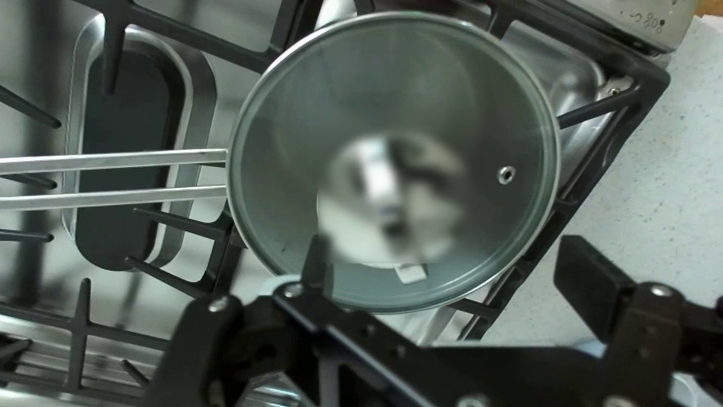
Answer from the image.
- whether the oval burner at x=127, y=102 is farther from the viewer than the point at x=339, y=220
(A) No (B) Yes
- (B) Yes
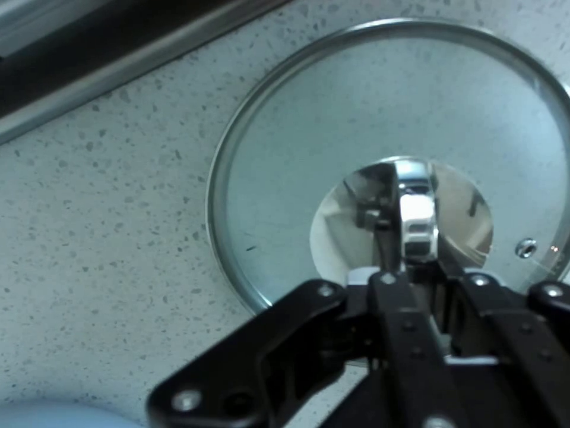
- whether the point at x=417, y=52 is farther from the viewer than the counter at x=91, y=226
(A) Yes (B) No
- (B) No
